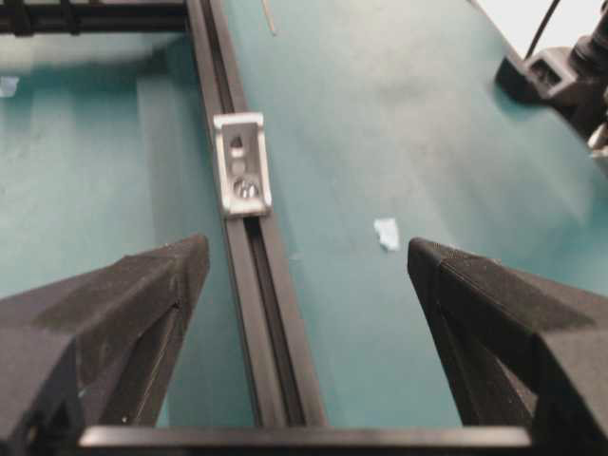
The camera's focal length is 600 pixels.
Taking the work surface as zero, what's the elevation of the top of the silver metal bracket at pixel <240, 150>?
2.5 in.

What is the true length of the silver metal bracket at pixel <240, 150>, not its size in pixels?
1.5 in.

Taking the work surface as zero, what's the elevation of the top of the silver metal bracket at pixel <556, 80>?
0.7 in.

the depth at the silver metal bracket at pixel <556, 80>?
14.7 in.

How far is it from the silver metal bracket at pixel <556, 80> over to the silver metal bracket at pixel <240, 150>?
9.3 in.

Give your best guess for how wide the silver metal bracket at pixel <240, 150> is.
0.7 in.

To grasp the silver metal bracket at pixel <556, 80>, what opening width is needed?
1.0 in.

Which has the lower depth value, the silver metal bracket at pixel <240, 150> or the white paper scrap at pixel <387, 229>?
The silver metal bracket.

